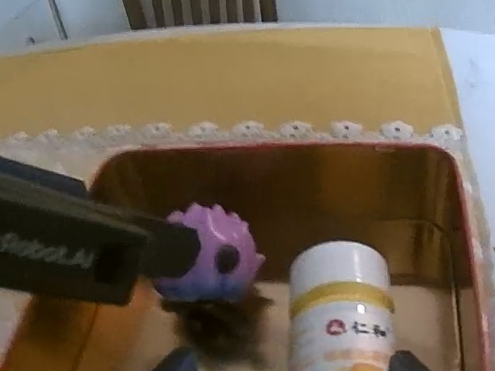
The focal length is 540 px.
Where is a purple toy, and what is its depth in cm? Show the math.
Location: (228, 262)
Edge pixels: (203, 300), (222, 208)
Size in pixels = sqrt((222 - 203)**2 + (300 - 208)**2) = 94 px
Actual size ~ 4.2 cm
Depth = focal length * actual size / size in pixels = 540 * 4.2 / 94 = 24.1 cm
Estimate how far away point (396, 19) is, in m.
1.15
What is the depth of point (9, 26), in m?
1.02
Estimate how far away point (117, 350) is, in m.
0.26
